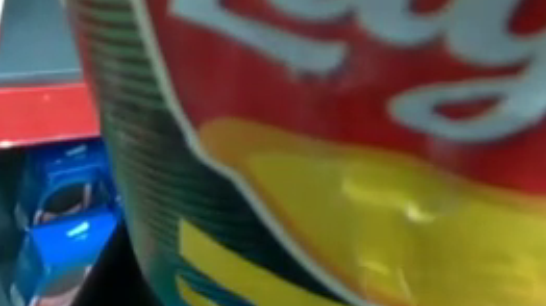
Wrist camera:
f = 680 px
(1) Looking from the camera, how much further away is the spot at pixel [63, 288] than the spot at pixel [171, 265] in cm? Tell me briefly.
Solution: My estimate is 65.7 cm.
(2) What's the distance from my viewpoint to the spot at pixel [48, 236] in cm? Tell me briefly.
Solution: Its depth is about 68.3 cm.
(3) Give the depth of the spot at pixel [484, 78] relative to the camera. Answer in cm. Tell me briefly.
Solution: Around 4.3 cm.
(4) What's the camera's distance to the spot at pixel [319, 259] in cm? Tell me briefly.
Solution: Around 5.6 cm.
